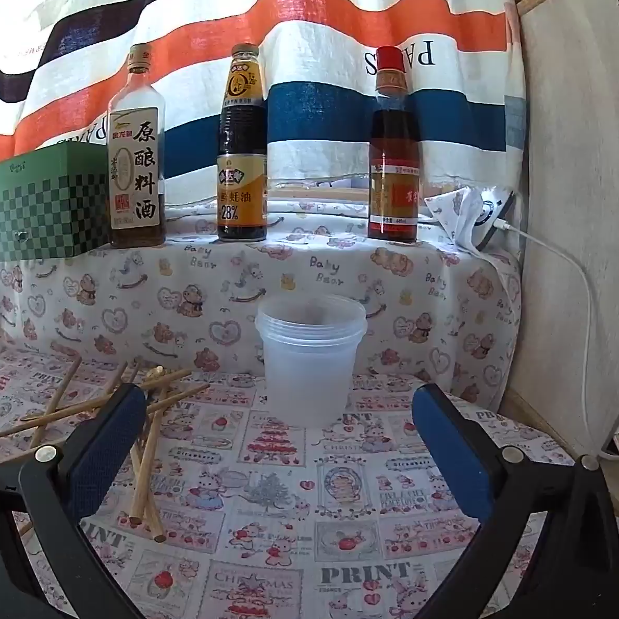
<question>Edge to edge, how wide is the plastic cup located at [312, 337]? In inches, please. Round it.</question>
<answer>Best guess: 3 in.</answer>
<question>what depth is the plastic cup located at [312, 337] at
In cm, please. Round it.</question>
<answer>Its depth is about 24 cm.</answer>
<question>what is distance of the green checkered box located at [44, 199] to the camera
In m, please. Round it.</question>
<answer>I'd say 0.28 m.</answer>
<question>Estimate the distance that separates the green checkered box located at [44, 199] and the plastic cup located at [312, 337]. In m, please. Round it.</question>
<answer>My estimate is 0.33 m.</answer>
